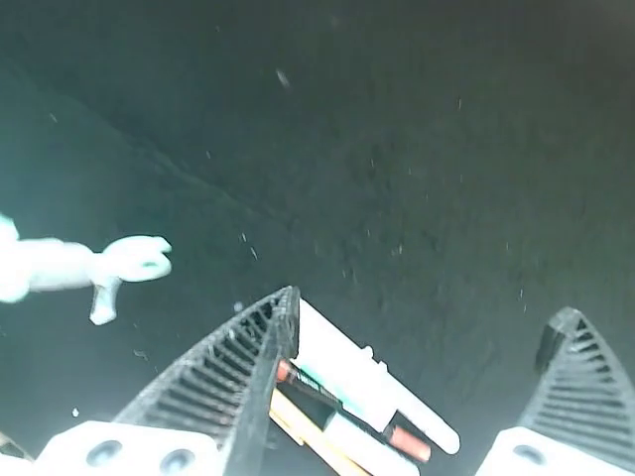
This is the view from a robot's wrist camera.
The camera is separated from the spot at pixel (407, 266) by 29.6 cm.
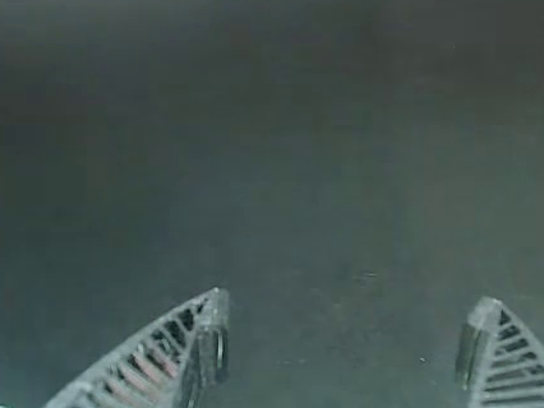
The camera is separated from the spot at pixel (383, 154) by 29.6 cm.
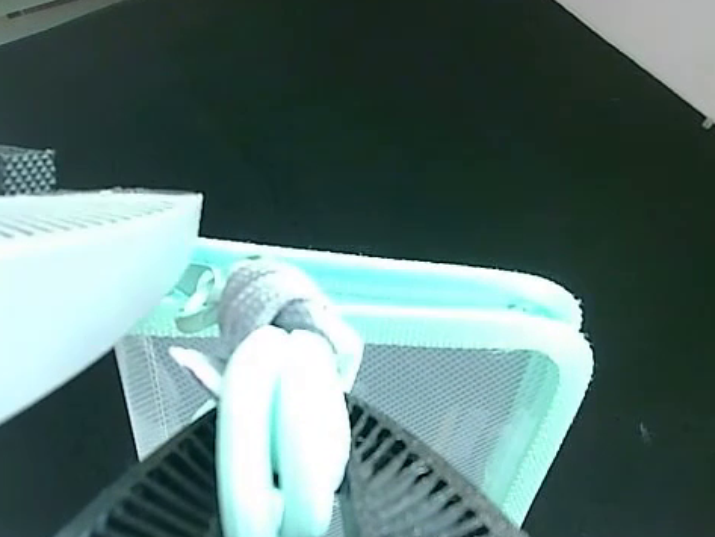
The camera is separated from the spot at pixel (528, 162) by 49.9 cm.
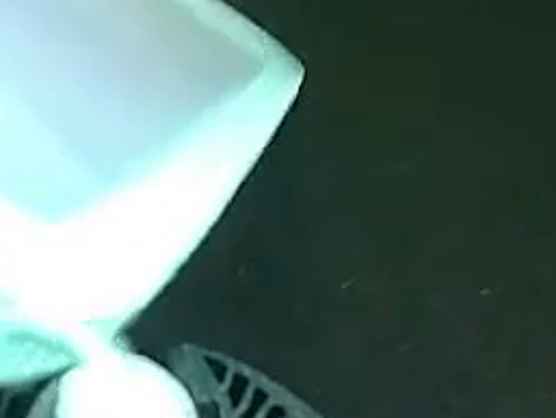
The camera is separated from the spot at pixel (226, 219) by 27.2 cm.
